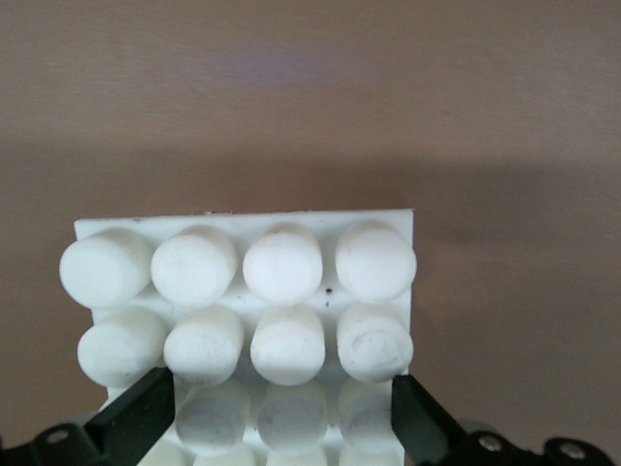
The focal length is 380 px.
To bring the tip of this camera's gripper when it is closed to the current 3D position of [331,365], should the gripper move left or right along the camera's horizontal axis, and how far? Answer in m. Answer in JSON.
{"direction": "right", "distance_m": 0.018}

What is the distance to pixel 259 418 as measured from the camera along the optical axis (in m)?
0.141

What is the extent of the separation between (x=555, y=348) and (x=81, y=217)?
0.667ft

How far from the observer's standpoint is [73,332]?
0.523 feet

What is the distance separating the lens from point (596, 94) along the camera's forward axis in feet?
0.441

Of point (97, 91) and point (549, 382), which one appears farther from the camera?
point (549, 382)

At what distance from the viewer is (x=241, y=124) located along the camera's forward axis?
138 millimetres

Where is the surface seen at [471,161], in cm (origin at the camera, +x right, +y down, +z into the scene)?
(5.9, -2.7, 14.1)

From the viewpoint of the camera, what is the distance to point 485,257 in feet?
0.490

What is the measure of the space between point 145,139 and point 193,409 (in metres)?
0.102

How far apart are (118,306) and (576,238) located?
6.95 inches

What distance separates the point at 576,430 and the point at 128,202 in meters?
0.217

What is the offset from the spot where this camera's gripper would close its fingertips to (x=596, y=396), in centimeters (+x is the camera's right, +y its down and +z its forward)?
(13.6, 1.2, 0.0)

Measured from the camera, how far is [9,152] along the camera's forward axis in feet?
0.465

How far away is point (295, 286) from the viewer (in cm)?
12.5

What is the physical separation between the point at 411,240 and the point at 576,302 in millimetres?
80

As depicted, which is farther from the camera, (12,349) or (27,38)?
(12,349)

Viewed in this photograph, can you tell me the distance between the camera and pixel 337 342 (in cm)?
14.1

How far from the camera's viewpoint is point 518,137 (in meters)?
0.138

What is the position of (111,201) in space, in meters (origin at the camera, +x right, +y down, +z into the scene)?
(-0.079, -0.013, 0.146)

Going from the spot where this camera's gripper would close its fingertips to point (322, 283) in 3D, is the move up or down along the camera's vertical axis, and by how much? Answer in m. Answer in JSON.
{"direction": "up", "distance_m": 0.041}

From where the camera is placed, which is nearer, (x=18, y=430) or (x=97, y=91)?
(x=97, y=91)

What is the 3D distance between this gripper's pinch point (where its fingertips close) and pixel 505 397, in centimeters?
9.7

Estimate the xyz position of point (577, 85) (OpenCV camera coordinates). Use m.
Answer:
(0.095, -0.054, 0.134)

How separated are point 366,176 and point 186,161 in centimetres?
6.8
